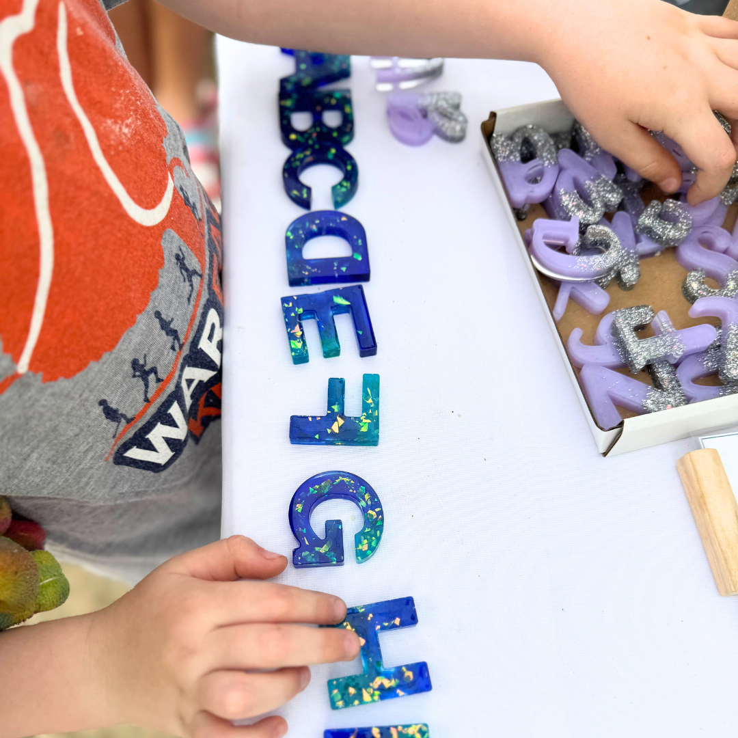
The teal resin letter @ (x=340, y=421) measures 28 millimeters across.
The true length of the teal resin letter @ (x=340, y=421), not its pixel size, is 40 millimeters.
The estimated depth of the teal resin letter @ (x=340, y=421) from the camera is 378 millimeters.
